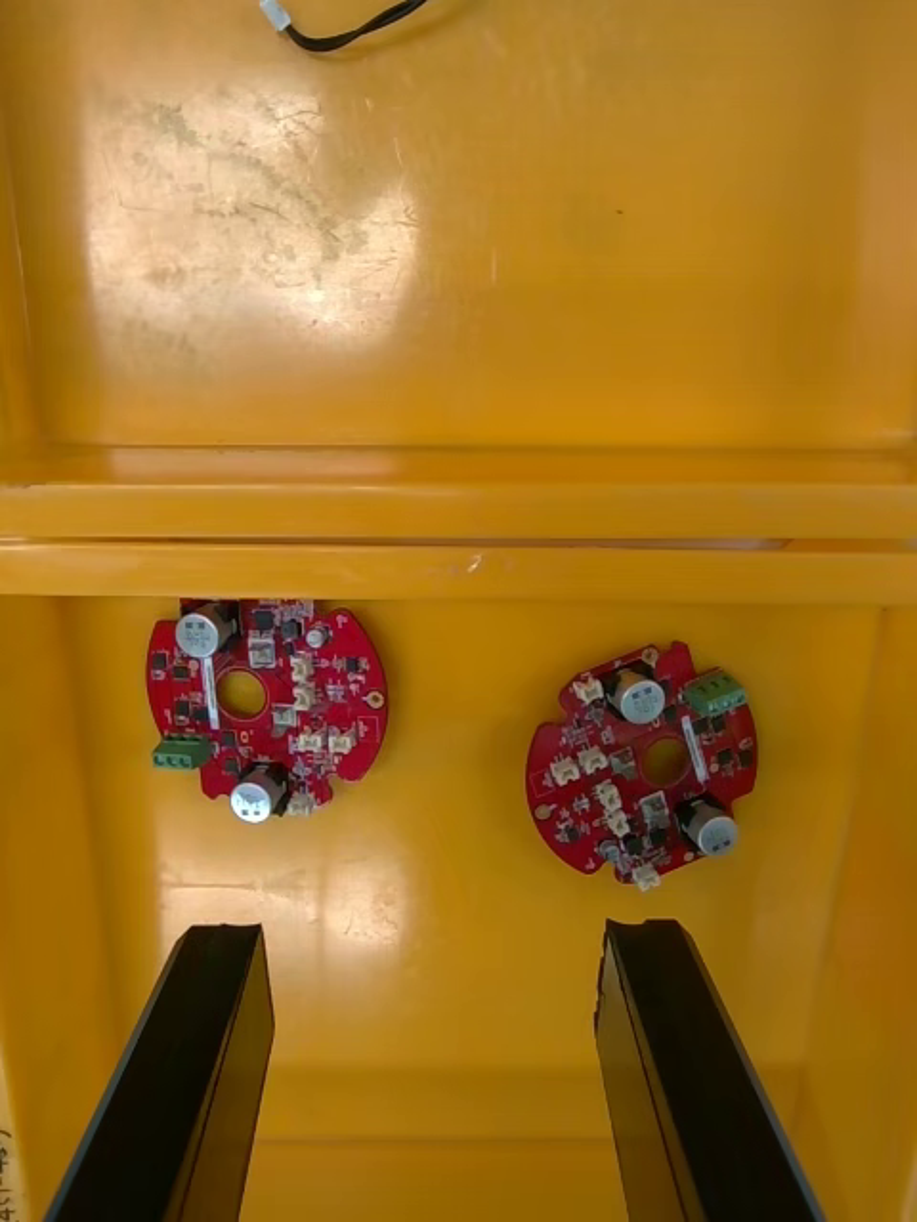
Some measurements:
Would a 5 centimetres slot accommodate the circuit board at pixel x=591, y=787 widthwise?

no

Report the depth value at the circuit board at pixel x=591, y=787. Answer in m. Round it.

~0.28 metres

